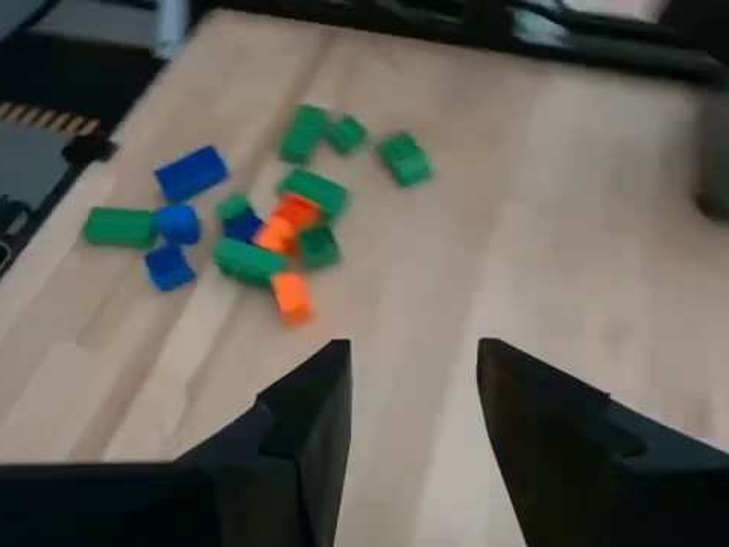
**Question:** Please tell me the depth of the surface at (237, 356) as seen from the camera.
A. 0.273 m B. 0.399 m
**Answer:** B. 0.399 m

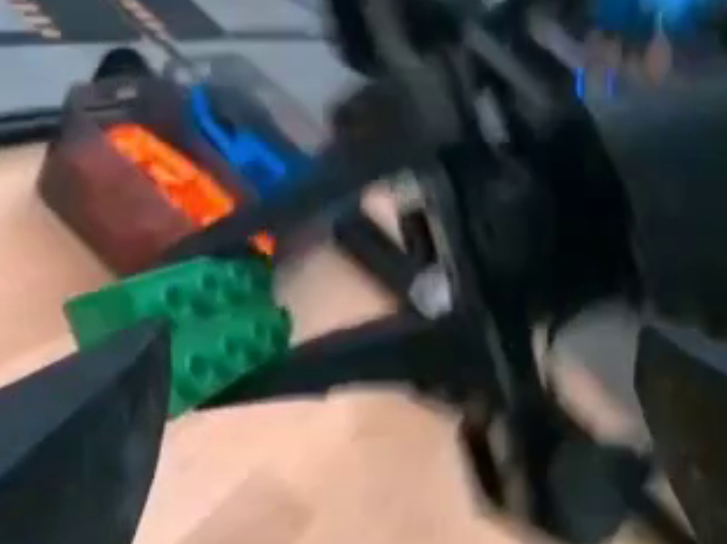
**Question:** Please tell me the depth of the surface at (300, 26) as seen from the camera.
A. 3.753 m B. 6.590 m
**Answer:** A. 3.753 m

